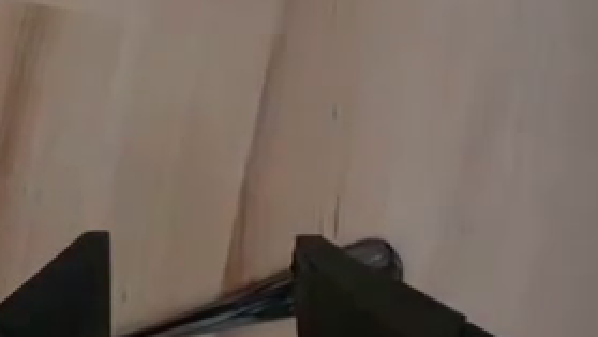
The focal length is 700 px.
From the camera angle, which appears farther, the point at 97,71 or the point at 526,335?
the point at 526,335

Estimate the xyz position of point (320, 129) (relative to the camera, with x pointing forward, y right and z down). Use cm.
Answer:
(22.9, 0.6, -1.2)

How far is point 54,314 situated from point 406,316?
0.039 metres

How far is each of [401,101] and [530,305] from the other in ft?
0.255

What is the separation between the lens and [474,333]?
7.9cm

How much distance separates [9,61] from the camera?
206mm

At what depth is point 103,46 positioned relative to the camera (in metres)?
0.214

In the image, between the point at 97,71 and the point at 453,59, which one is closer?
the point at 97,71

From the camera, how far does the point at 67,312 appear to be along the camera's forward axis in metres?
0.073

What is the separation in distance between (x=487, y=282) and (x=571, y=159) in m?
0.049

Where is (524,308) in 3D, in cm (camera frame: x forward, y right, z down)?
(24.4, 7.0, 4.5)

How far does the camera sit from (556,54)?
0.249 m

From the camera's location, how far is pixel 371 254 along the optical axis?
0.230 m

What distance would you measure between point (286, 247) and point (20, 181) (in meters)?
0.087

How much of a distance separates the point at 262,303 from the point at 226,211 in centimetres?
3.1

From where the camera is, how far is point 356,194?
0.232 m

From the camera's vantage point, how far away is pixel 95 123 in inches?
8.36

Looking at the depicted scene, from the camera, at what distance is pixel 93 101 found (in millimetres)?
212

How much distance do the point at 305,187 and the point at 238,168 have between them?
22 mm

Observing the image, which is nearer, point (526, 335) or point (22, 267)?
point (22, 267)

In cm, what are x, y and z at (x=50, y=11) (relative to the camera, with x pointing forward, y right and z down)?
(21.0, -7.9, -5.0)
